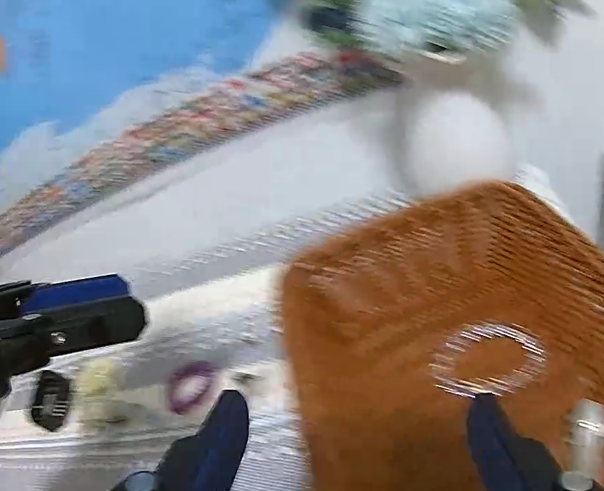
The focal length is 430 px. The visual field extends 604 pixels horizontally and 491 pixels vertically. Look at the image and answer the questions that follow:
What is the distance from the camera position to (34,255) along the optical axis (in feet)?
1.81

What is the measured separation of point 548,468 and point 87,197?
0.54 m

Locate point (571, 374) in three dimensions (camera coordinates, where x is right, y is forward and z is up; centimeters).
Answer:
(15.3, 19.9, -7.2)

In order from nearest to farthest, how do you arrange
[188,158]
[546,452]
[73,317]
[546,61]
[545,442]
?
1. [546,452]
2. [73,317]
3. [545,442]
4. [546,61]
5. [188,158]

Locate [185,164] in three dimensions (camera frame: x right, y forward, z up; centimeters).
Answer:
(-13.0, 45.8, 9.1)

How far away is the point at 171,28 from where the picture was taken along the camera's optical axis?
14.71 inches

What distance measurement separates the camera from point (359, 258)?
0.31 metres

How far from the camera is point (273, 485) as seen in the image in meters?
0.24

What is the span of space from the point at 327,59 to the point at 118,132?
241 millimetres

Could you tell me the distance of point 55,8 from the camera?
0.36 m

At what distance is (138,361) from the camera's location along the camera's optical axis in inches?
16.16

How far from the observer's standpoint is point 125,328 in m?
0.17

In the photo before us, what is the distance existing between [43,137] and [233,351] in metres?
0.36

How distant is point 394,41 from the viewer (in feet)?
0.83

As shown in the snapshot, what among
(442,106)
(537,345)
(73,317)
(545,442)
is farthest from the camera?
(442,106)

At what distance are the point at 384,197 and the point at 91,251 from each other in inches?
15.40

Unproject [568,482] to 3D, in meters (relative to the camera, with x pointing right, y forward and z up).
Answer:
(0.050, 0.061, -0.045)

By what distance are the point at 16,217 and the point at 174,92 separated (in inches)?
12.45

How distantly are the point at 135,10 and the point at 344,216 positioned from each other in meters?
0.32

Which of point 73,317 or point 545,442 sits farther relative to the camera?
point 545,442

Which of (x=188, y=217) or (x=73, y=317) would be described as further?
(x=188, y=217)

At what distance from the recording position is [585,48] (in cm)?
33.0

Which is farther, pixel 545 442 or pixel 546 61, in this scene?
pixel 546 61
